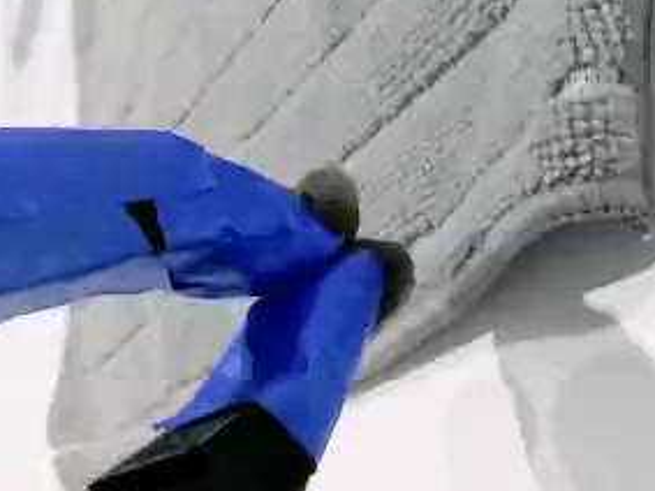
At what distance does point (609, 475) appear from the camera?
0.427 feet

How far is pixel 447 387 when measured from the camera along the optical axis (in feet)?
0.524

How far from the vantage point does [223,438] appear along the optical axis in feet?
0.325

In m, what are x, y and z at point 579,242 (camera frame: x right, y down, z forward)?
(0.033, 0.000, 0.135)

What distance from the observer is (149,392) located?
272 mm

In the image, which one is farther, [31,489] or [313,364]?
[31,489]

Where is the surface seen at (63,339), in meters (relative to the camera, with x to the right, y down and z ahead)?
(-0.086, 0.030, 0.363)

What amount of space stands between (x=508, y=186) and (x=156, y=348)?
0.487ft

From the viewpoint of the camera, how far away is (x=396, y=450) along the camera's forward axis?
171 millimetres

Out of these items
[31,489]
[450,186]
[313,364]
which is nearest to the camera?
[313,364]

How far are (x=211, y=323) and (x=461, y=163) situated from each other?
3.96 inches

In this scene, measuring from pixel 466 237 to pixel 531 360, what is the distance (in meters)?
0.020

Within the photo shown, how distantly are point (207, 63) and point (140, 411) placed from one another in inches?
3.52

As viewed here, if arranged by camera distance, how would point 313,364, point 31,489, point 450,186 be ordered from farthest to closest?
1. point 31,489
2. point 450,186
3. point 313,364

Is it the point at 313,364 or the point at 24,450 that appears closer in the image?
the point at 313,364

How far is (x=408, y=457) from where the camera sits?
16.8cm

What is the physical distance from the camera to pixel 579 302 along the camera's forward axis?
135 millimetres

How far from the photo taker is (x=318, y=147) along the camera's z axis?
0.193 m

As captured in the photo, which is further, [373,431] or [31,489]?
[31,489]

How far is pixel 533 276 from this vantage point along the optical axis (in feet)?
0.469

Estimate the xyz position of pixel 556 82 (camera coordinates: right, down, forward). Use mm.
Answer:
(30, -21, 134)

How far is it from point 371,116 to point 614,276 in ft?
0.196

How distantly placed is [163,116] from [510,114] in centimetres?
15.3
